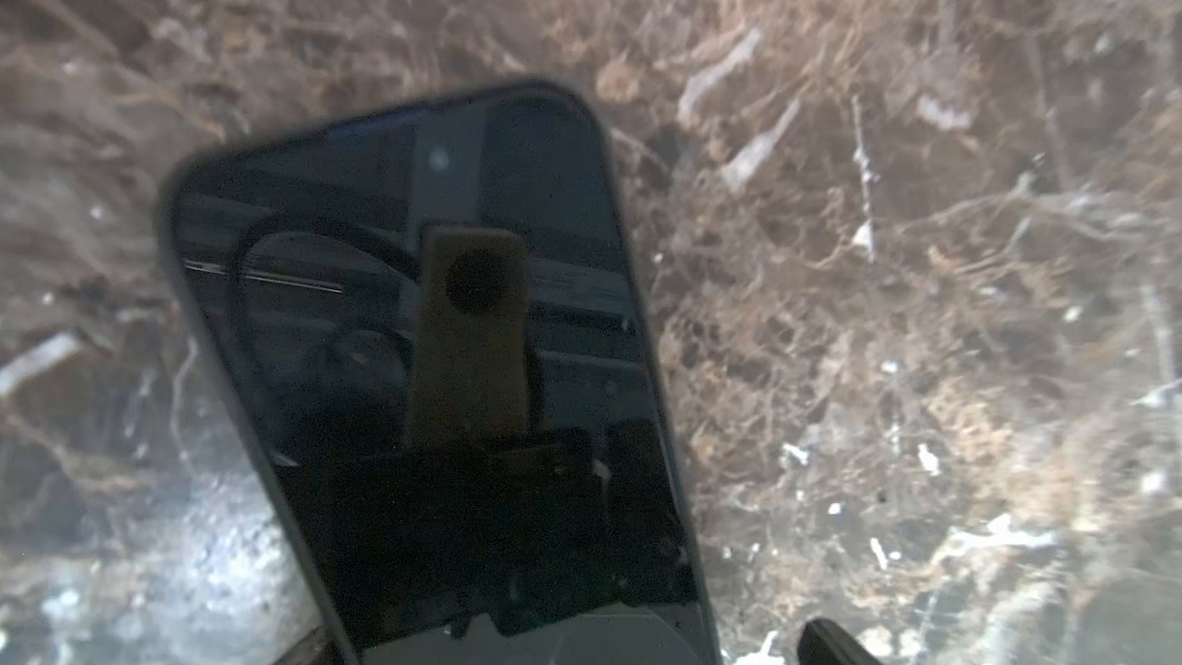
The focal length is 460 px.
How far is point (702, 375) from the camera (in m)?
0.105
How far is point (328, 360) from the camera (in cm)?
8.5
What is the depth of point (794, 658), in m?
0.125
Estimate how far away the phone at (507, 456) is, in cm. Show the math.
True size: about 8.0 cm
Endpoints: (278, 512), (667, 418)
Size in pixels = sqrt((667 - 278)^2 + (512 - 418)^2) = 400 px
Depth = focal length * true size / size in pixels = 460 * 8.0 / 400 = 9.2 cm
